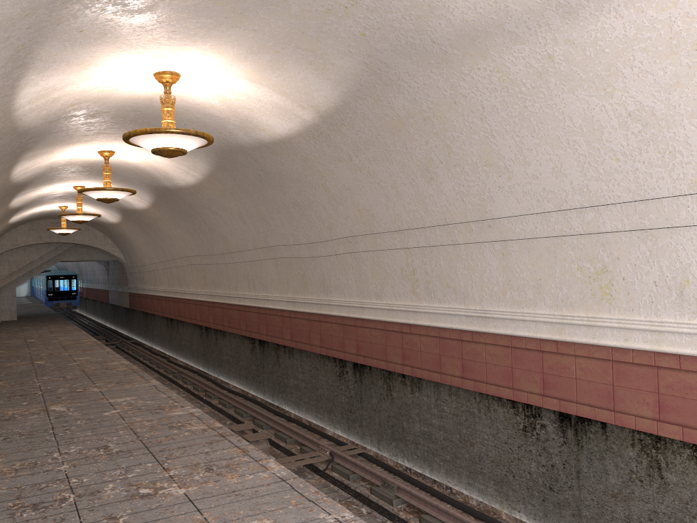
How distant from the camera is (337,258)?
929cm

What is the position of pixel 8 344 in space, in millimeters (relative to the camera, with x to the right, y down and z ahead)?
(-8877, 2177, 15760)

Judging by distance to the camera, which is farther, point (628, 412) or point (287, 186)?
point (287, 186)

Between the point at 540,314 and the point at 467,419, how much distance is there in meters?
1.82

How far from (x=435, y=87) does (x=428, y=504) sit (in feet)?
14.3

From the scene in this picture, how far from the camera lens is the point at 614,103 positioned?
177 inches

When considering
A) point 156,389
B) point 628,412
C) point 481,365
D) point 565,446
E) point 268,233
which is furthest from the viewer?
point 268,233

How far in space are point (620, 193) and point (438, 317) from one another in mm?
2935

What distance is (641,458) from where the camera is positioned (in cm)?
511

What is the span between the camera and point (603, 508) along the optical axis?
5452 mm

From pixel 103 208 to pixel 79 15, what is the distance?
15.3m

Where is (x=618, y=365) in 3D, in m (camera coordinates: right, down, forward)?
(2.31, 0.89, 5.17)

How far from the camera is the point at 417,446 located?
792 centimetres

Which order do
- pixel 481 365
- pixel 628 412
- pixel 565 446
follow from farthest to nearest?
pixel 481 365, pixel 565 446, pixel 628 412

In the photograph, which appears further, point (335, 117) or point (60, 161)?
point (60, 161)

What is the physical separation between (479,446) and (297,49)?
4.73 m

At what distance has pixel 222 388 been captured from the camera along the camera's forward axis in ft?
46.1

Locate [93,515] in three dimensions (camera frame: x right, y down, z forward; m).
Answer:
(-1.85, 1.84, 4.37)

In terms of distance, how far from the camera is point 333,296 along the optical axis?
963 cm

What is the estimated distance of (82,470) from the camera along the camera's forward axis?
17.6 ft

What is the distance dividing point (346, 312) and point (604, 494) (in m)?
4.67

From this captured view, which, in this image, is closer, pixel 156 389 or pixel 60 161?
pixel 156 389

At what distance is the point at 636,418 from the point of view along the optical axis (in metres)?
5.03
